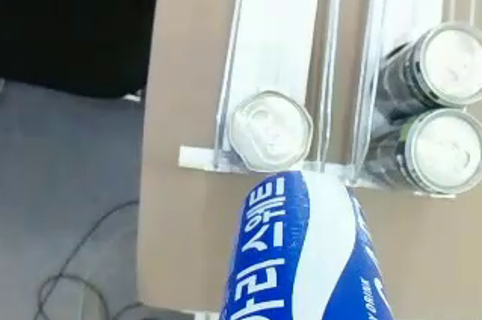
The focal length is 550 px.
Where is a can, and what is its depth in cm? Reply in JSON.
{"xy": [434, 153], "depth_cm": 33.9}
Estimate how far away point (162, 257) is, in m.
0.476
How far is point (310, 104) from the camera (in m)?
0.475
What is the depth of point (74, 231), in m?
1.352
